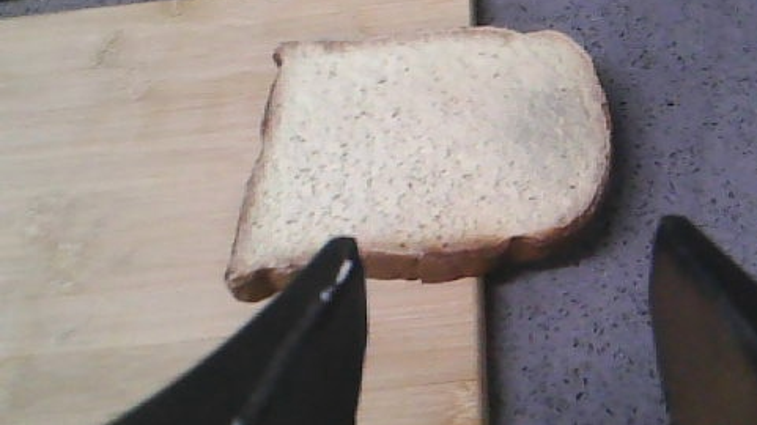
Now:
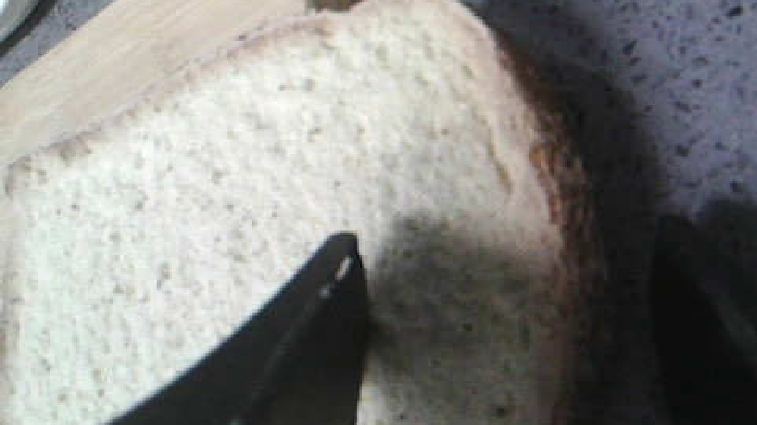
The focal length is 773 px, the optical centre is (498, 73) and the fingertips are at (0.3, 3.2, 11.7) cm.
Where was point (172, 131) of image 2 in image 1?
[410, 55]
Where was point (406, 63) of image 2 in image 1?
[548, 61]
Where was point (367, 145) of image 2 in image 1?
[523, 86]
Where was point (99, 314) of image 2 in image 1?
[348, 121]
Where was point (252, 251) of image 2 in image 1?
[454, 112]
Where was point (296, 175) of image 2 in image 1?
[484, 88]
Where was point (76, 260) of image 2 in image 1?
[331, 96]
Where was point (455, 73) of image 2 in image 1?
[571, 70]
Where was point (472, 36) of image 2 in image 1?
[583, 59]
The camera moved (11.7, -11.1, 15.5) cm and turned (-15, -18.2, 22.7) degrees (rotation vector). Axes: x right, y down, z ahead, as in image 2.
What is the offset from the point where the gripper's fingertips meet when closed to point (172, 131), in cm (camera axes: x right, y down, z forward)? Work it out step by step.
Same point in image 1: (410, 55)
Lens distortion: small
Corrected for the turn = (410, 55) rotated by (15, 18.2, -22.7) degrees = (612, -164)
Disparity in x = 612 - 172 = 440 px
Pixels from centre = 612 - 498 = 114 px
Depth = (focal length * move right - pixels from centre * move ahead) / disparity = (773 * 11.7 - 114 * 15.5) / 440 = (9044.1 - 1767) / 440 = 7277.1 / 440 = 16.5 cm
Right of the camera = (x - centre x) * depth / focal length = (172 - 498) * 16.5 / 773 = -7.0 cm
Down from the camera = (y - centre y) * depth / focal length = (131 - 73) * 16.5 / 773 = 1.2 cm
Offset = (right, down, depth) - fingertips = (-7.0, 1.2, 16.5) - (0.3, 3.2, 11.7) = (-7.3, -2.0, 4.8) cm
Between the fingers? no
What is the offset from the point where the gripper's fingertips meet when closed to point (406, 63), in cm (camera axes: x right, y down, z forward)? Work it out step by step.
Same point in image 1: (548, 61)
Lens distortion: small
Corrected for the turn = (548, 61) rotated by (15, 18.2, -22.7) degrees = (758, -226)
Disparity in x = 758 - 406 = 352 px
Pixels from centre = 758 - 498 = 260 px
Depth = (focal length * move right - pixels from centre * move ahead) / disparity = (773 * 11.7 - 260 * 15.5) / 352 = (9044.1 - 4030) / 352 = 5014.1 / 352 = 14.2 cm
Right of the camera = (x - centre x) * depth / focal length = (406 - 498) * 14.2 / 773 = -1.7 cm
Down from the camera = (y - centre y) * depth / focal length = (63 - 73) * 14.2 / 773 = -0.2 cm
Offset = (right, down, depth) - fingertips = (-1.7, -0.2, 14.2) - (0.3, 3.2, 11.7) = (-2.0, -3.4, 2.5) cm
Between the fingers? no
